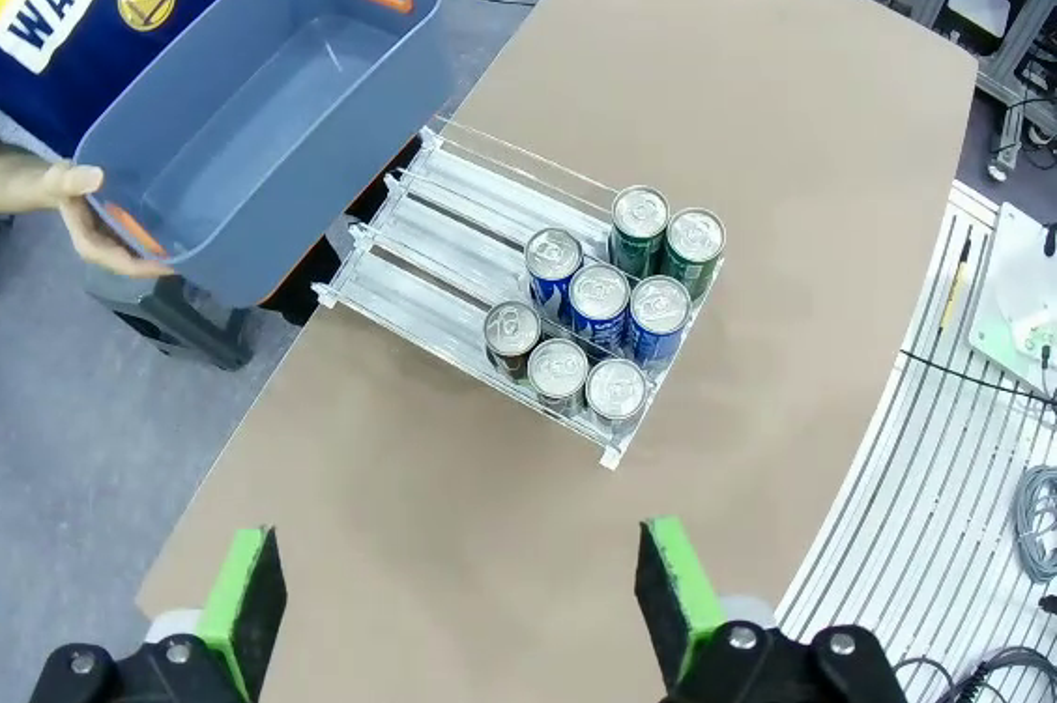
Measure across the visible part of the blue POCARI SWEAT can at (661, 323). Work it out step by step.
True size ≈ 5.0 cm
Opposite edges: (628, 319), (686, 326)
Size in the image = sqrt((686 - 628)^2 + (326 - 319)^2) = 58 px
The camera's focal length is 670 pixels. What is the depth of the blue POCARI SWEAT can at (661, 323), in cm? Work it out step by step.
Distance from the camera = focal length * true size / size in the image = 670 * 5.0 / 58 = 57.8 cm
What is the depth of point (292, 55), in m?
0.62
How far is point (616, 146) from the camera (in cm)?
75.5
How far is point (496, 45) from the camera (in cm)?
196.2
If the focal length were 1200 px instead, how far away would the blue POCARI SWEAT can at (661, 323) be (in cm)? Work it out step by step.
Distance from the camera = focal length * true size / size in the image = 1200 * 5.0 / 58 = 103.4 cm
